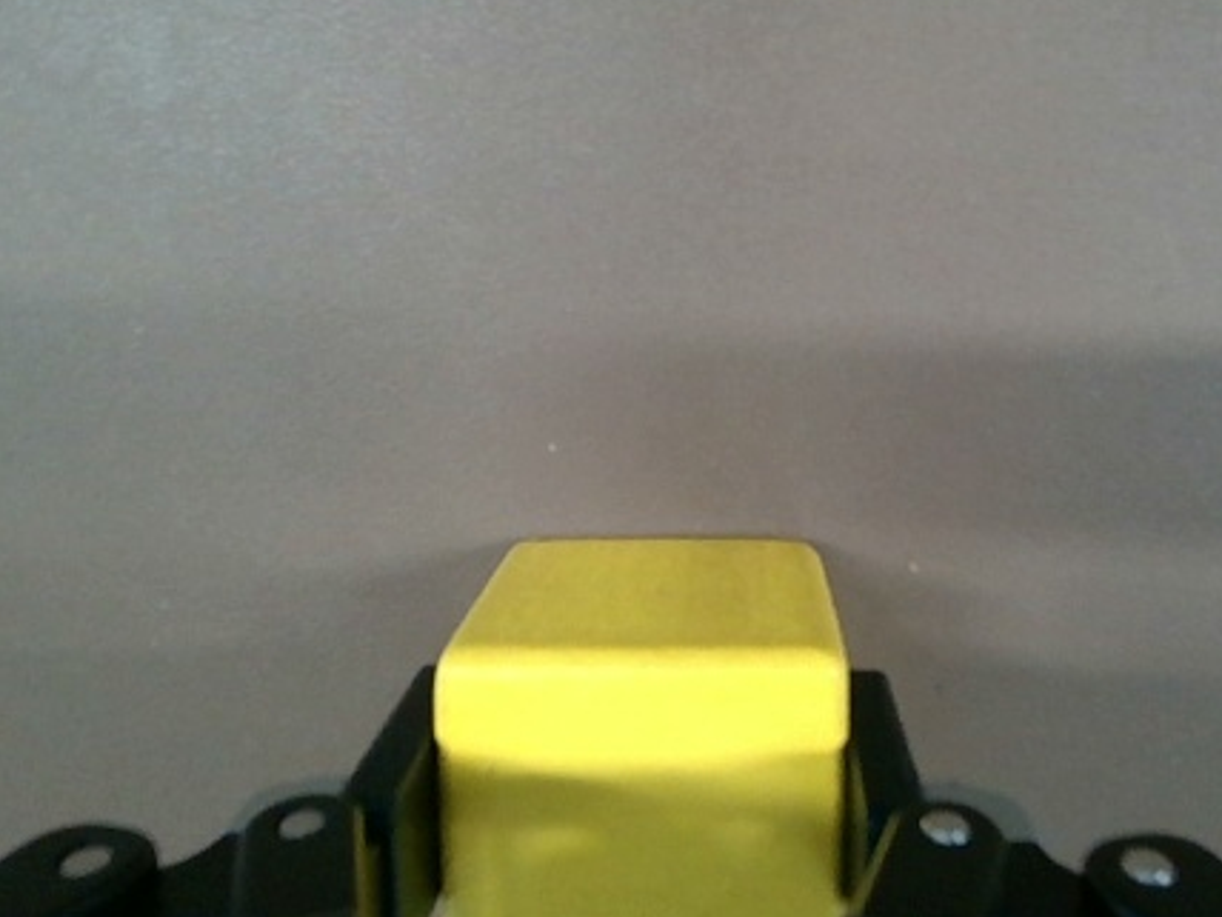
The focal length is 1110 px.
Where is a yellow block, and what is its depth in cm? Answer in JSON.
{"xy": [640, 741], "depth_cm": 13.6}
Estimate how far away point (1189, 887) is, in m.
0.102
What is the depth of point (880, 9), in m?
0.167
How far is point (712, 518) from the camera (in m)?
0.176
